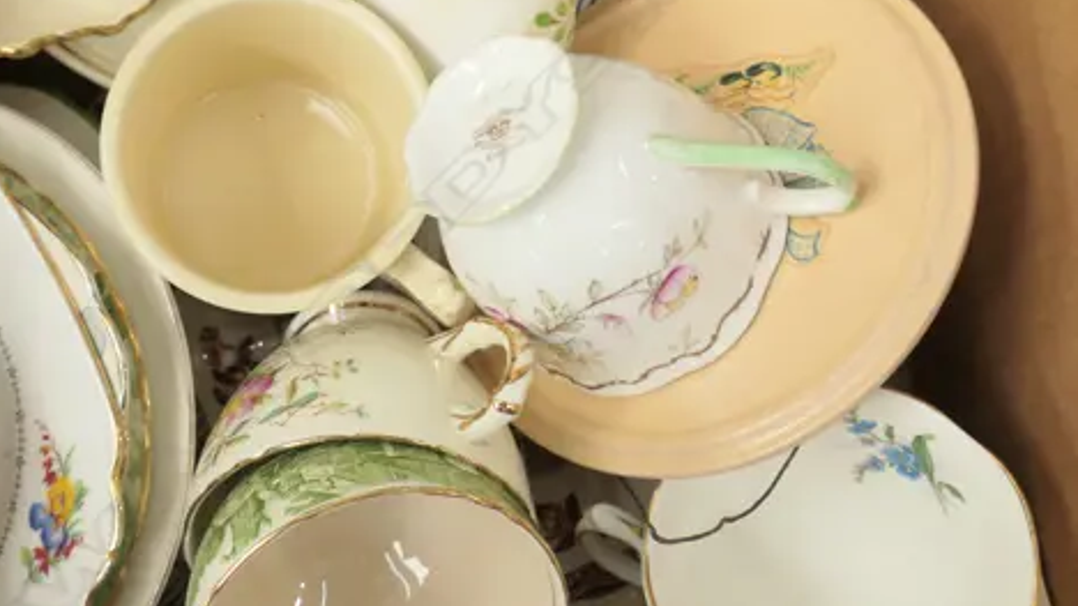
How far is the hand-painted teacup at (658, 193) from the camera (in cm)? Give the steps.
Edge pixels: (410, 128), (763, 300)
Real span ≈ 9.7 cm
Span in the image = √((763 - 410)² + (300 - 128)²) = 393 px
Focal length ≈ 1560 px
Depth = focal length × real span / span in the image = 1560 × 9.7 / 393 = 38.5 cm
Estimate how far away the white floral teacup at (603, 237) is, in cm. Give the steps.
Edge pixels: (409, 130), (763, 300)
Real span ≈ 9.6 cm
Span in the image = √((763 - 409)² + (300 - 130)²) = 393 px
Depth = focal length × real span / span in the image = 1560 × 9.6 / 393 = 38.1 cm
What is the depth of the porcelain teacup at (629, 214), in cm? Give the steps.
Edge pixels: (410, 126), (763, 300)
Real span ≈ 9.6 cm
Span in the image = √((763 - 410)² + (300 - 126)²) = 394 px
Depth = focal length × real span / span in the image = 1560 × 9.6 / 394 = 38.0 cm
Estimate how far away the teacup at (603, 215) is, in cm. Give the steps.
Edge pixels: (410, 130), (763, 297)
Real span ≈ 9.6 cm
Span in the image = √((763 - 410)² + (297 - 130)²) = 391 px
Depth = focal length × real span / span in the image = 1560 × 9.6 / 391 = 38.3 cm
